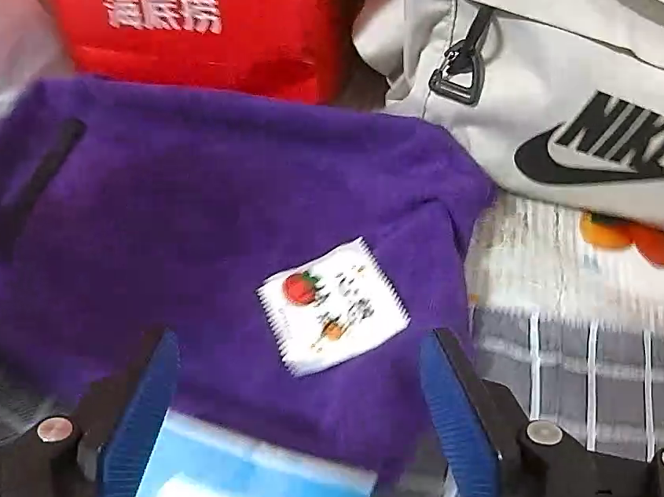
<question>To set a cup down right next to the pale Nike bag at (588, 102), which side of the image should it go on, right or left?</question>
<answer>right</answer>
<question>Is it true that the part of the towel at (195, 211) is anywhere but the left half of the image?</question>
<answer>no</answer>
